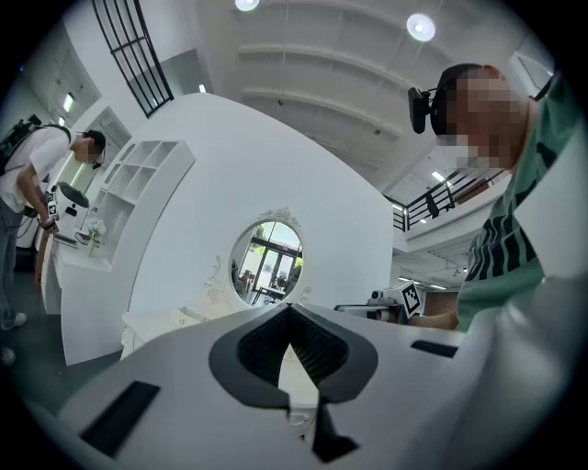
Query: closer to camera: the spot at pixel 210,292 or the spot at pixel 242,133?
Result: The spot at pixel 210,292.
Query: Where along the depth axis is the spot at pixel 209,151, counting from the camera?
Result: Around 107.9 centimeters.
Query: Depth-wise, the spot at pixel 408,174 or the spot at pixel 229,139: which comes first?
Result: The spot at pixel 229,139.
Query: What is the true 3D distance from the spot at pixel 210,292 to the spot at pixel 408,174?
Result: Around 543.2 centimeters.
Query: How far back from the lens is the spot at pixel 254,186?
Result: Around 98.7 centimeters.
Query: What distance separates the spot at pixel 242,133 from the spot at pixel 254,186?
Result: Around 73.4 centimeters.
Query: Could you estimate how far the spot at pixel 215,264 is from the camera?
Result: Around 80.0 centimeters.
